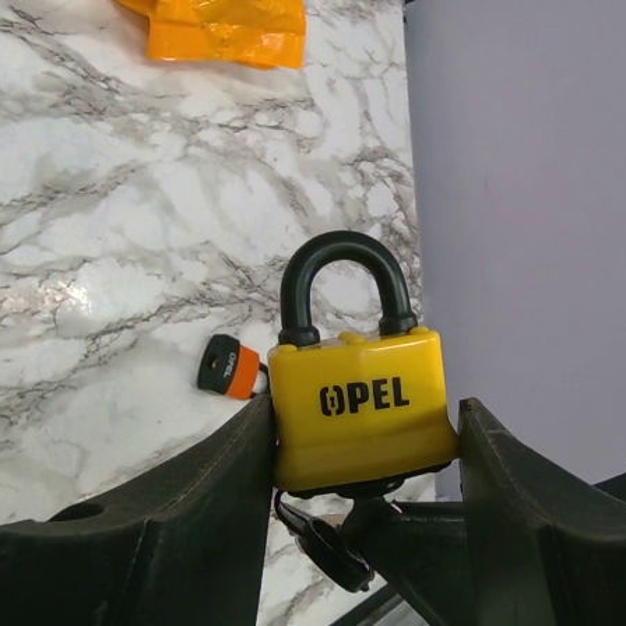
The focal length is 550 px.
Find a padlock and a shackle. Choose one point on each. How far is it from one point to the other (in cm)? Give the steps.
Padlock: pixel (357, 397), depth: about 13.3 cm
Shackle: pixel (338, 245), depth: about 13.9 cm
Gap across the image: about 3.8 cm
Depth gap = 13.9 - 13.3 = 0.6 cm
Total distance = sqrt(gap across the image^2 + depth gap^2) = sqrt(3.8^2 + 0.6^2) = 3.8 cm
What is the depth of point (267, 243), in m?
0.491
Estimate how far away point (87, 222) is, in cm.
36.5
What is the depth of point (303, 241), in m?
0.527
